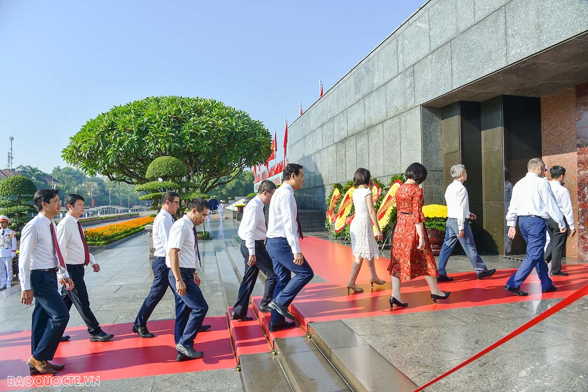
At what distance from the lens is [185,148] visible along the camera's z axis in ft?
60.7

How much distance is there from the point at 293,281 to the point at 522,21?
548 cm

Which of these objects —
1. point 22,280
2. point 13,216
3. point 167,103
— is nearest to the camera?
point 22,280

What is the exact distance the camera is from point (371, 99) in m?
11.9

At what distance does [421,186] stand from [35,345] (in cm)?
793

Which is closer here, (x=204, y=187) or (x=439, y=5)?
(x=439, y=5)

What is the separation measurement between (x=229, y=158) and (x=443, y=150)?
40.6 feet

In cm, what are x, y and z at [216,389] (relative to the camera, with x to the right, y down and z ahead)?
(-65, 160, 336)

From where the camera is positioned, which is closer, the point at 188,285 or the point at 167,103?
the point at 188,285

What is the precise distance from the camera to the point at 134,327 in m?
4.67

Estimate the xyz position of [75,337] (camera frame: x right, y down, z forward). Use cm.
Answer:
(-254, 164, 470)

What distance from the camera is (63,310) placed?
372cm

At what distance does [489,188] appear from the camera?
8656 mm

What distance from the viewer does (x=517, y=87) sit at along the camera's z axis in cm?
774

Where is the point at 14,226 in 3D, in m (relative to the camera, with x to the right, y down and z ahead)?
(-9.48, 1.05, 13.74)

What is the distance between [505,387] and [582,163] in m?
6.65

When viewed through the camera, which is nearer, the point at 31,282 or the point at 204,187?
the point at 31,282

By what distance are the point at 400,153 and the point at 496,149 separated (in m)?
2.43

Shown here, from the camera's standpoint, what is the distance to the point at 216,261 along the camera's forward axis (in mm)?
10109

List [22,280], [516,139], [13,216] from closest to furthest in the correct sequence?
[22,280]
[516,139]
[13,216]

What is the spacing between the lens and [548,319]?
12.9ft

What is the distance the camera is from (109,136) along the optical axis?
18.7 metres

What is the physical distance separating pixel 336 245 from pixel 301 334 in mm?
7337
